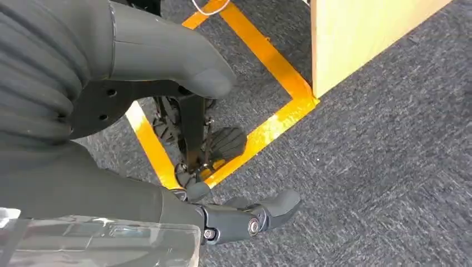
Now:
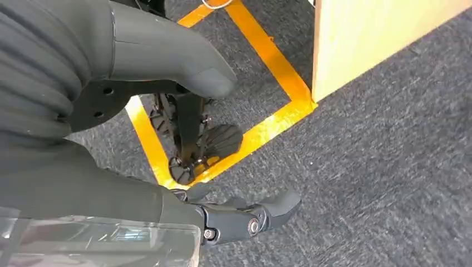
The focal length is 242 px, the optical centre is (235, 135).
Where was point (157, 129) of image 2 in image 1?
[160, 137]
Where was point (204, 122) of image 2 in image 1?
[207, 124]
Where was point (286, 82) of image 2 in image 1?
[286, 81]
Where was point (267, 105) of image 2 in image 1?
[269, 105]
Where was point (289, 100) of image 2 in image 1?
[290, 98]
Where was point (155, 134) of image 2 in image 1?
[159, 142]
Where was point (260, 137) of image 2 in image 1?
[264, 137]
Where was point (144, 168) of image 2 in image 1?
[150, 177]
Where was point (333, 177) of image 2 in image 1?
[341, 171]
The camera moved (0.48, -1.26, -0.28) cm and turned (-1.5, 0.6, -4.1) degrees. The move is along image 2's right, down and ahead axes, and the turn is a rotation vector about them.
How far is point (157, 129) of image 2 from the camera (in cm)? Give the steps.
In image 1: (160, 137)
Lens distortion: small
Without the rotation = (160, 137) rotated by (1.5, -0.6, 4.1) degrees = (157, 125)
Parallax in y = 125 - 129 = -4 px, too small to triangulate
Depth ≈ 79.4 cm
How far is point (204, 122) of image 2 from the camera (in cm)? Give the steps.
In image 1: (207, 124)
Lens distortion: small
Without the rotation = (207, 124) rotated by (1.5, -0.6, 4.1) degrees = (205, 116)
Parallax in y = 116 - 122 = -6 px, too small to triangulate
Depth ≈ 50.7 cm
